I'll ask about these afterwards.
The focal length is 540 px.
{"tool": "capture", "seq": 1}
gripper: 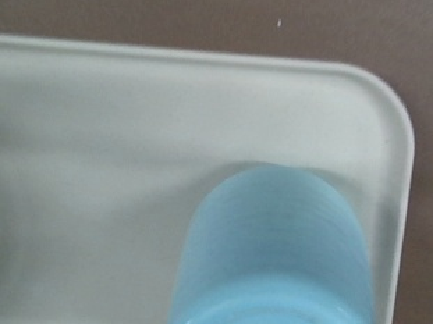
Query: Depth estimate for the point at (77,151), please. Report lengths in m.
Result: Roughly 0.229 m from the viewpoint.
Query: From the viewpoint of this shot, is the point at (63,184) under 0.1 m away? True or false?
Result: false
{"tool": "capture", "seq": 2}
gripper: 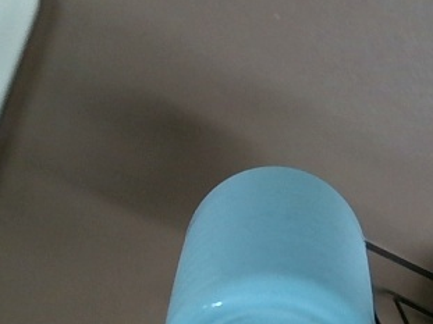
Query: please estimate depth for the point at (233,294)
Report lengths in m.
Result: I'd say 0.128 m.
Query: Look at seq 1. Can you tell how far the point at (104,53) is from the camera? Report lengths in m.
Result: About 0.219 m from the camera.
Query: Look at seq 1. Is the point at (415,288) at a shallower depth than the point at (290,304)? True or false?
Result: false
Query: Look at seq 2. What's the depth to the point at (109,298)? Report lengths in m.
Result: Maybe 0.419 m.
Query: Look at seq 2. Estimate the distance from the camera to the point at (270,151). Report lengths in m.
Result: Estimated at 0.383 m.
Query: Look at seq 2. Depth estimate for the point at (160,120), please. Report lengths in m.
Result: About 0.388 m from the camera.
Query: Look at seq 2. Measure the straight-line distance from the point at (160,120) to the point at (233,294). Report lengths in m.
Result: I'd say 0.270 m.
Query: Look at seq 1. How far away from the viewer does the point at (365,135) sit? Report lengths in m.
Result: 0.213 m or so.
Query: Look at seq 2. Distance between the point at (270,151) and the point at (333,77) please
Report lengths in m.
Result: approx 0.068 m
